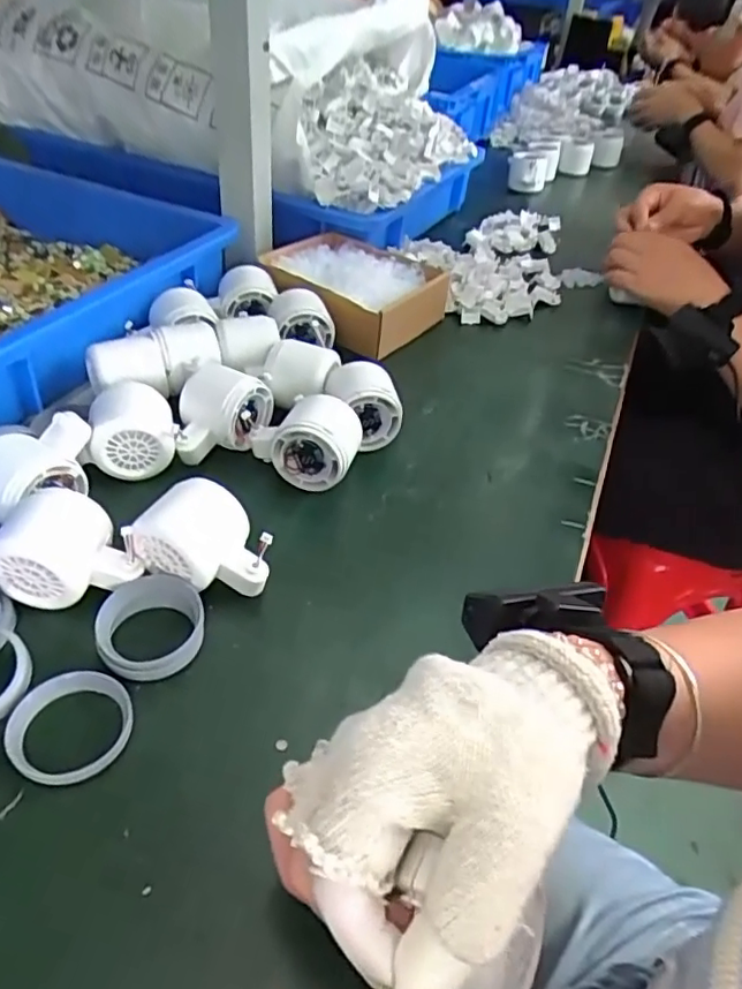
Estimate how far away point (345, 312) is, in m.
0.687
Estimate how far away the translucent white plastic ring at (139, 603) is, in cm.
38.0
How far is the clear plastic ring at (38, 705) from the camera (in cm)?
34.3
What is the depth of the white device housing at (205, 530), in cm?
40.8
